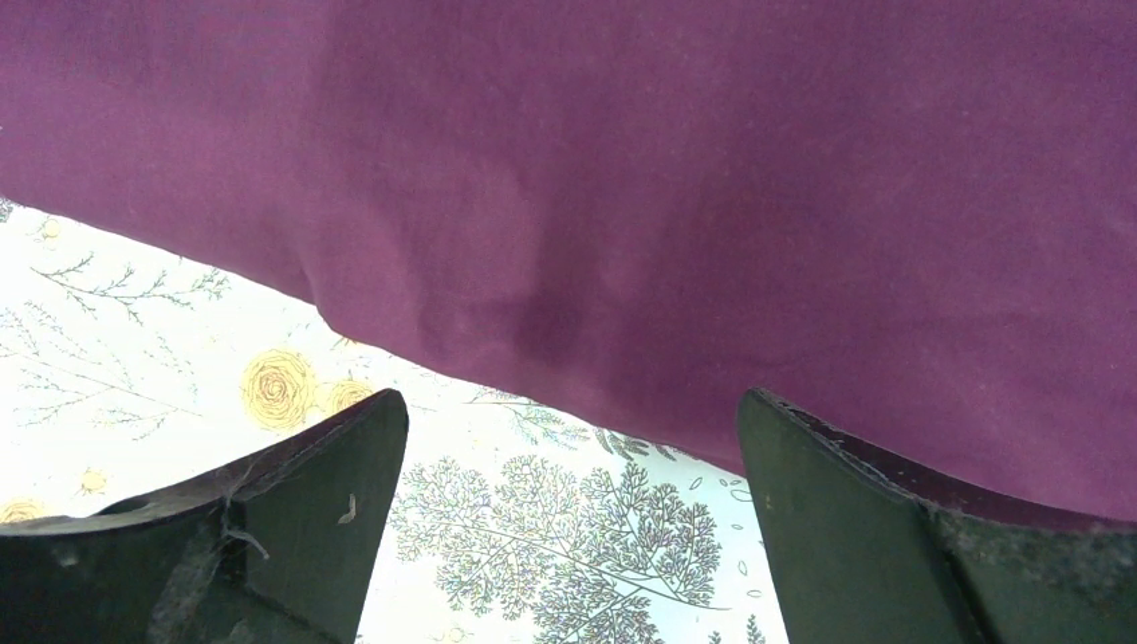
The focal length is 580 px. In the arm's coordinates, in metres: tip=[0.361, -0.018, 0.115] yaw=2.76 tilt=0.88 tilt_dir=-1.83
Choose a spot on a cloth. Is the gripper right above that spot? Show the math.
Cloth: at (645, 207)
Where the gripper would land: (610, 368)
Offset right in the picture ~ 0.017 m
Offset up in the picture ~ 0.066 m
Picture right, in the arm's axes = (cos(yaw), sin(yaw)) = (cos(2.76), sin(2.76)) = (-0.928, 0.372)
Picture up, in the arm's axes = (-sin(yaw), cos(yaw)) = (-0.372, -0.928)
Move = offset right * picture right + offset up * picture up = 0.017 * (-0.928, 0.372) + 0.066 * (-0.372, -0.928) = (-0.040, -0.055) m
Goal = tip + move = (0.361, -0.018) + (-0.040, -0.055) = (0.321, -0.073) m
Distance to move = sqrt((-0.040)**2 + (-0.055)**2) = 0.068 m
Lined up (within 0.02 m)? 0.068 >= 0.02, so no
